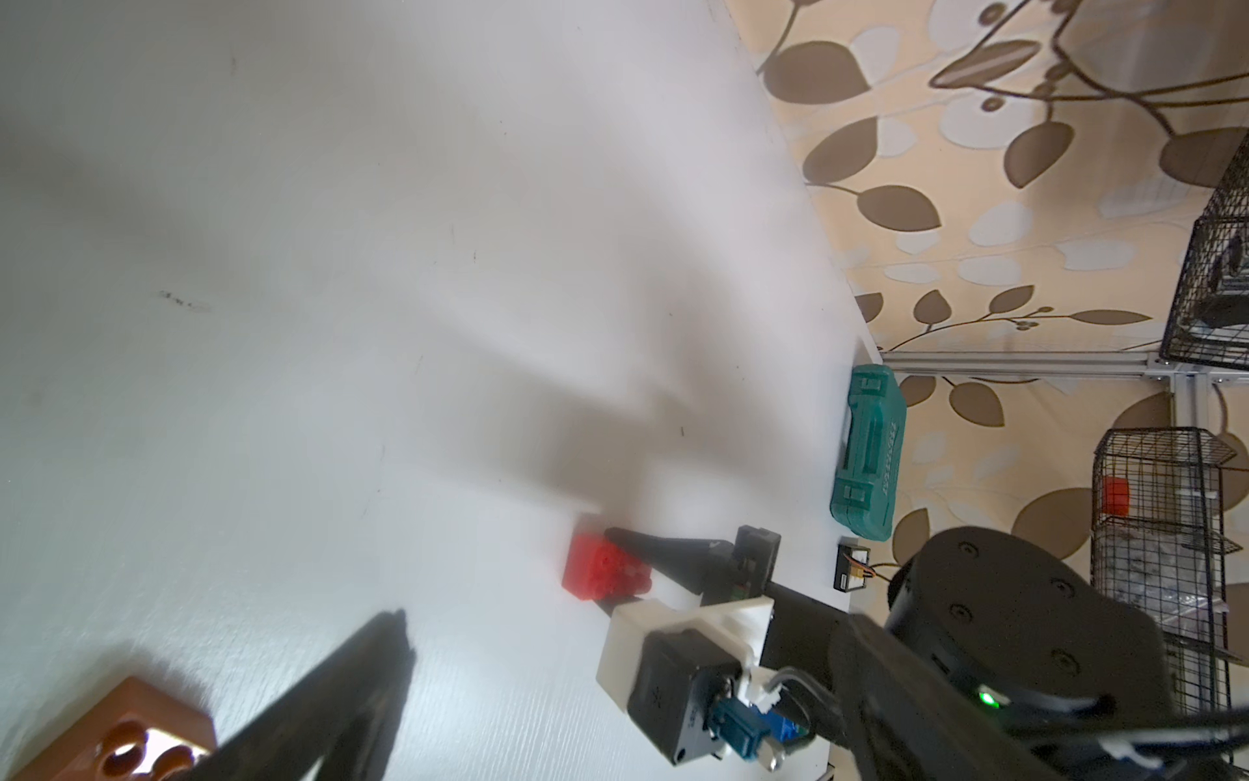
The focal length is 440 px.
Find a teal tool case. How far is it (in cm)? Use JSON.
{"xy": [865, 486], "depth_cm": 63.8}
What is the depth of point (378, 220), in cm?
18.1
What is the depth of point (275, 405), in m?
0.16
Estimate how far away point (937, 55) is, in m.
0.40
